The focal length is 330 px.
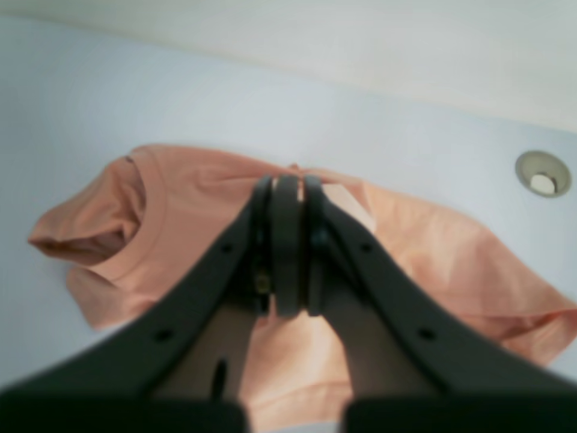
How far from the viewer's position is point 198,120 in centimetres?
44.2

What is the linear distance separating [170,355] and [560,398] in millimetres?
54

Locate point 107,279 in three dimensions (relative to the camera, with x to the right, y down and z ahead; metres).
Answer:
(-0.182, 0.063, 0.337)

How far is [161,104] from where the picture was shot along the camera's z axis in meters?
0.452

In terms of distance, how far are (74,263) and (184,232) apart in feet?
0.376

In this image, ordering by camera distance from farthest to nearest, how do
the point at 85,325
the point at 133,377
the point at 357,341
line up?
the point at 85,325, the point at 357,341, the point at 133,377

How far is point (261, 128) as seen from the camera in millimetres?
438

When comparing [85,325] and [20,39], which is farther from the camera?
[20,39]

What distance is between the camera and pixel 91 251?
13.82 inches

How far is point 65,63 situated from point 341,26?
406 mm

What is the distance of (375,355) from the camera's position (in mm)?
67

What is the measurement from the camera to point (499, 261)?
36.2cm

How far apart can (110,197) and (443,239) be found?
372mm

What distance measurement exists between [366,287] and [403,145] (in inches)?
15.79

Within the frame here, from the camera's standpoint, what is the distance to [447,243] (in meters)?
0.371

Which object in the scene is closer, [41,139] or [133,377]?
[133,377]

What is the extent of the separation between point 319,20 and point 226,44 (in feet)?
0.481

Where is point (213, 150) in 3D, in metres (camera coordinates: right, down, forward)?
(-0.093, -0.083, 0.415)

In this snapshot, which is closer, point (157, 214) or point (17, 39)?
point (157, 214)

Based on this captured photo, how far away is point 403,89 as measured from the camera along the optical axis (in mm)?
476

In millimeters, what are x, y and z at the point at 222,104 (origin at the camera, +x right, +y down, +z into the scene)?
(-91, -153, 455)

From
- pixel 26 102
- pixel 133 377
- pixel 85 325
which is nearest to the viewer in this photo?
pixel 133 377

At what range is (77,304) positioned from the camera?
33.8 cm
